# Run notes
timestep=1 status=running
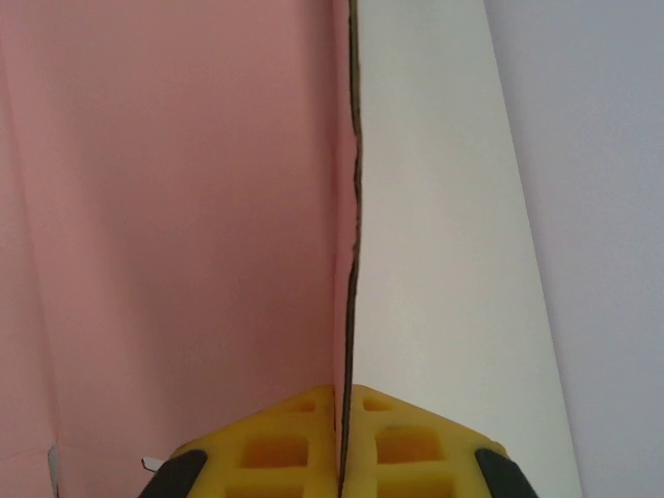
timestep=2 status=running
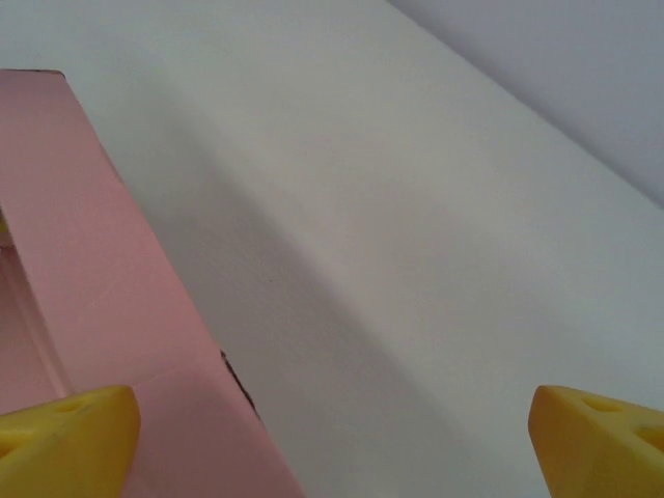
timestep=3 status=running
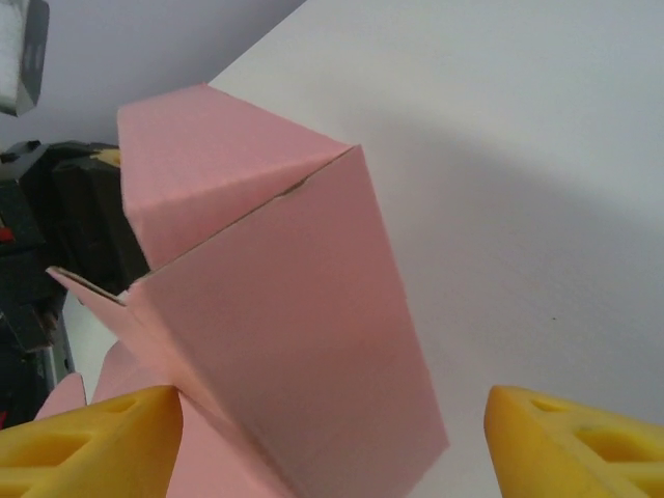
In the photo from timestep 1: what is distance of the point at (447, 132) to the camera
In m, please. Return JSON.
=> {"result_m": 0.344}
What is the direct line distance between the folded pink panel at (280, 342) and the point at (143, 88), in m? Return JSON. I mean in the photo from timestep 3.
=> {"result_m": 0.635}
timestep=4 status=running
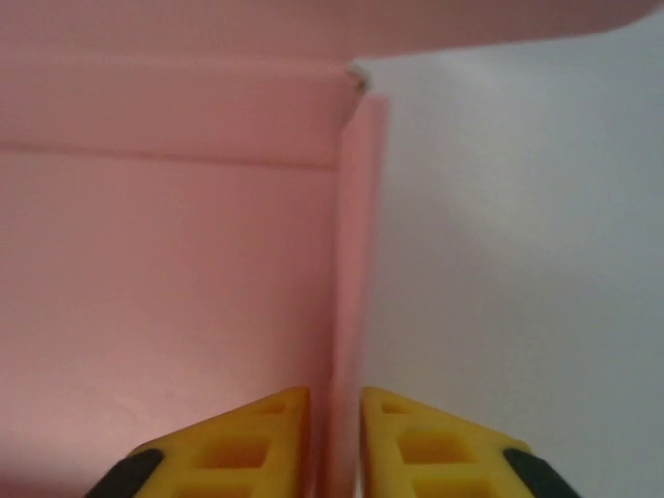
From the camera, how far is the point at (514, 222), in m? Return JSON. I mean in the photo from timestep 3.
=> {"result_m": 0.271}
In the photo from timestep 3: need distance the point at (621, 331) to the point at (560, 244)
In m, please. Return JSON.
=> {"result_m": 0.061}
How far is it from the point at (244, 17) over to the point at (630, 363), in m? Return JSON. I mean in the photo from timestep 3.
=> {"result_m": 0.641}
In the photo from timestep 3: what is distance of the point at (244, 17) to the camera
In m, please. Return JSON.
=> {"result_m": 0.607}
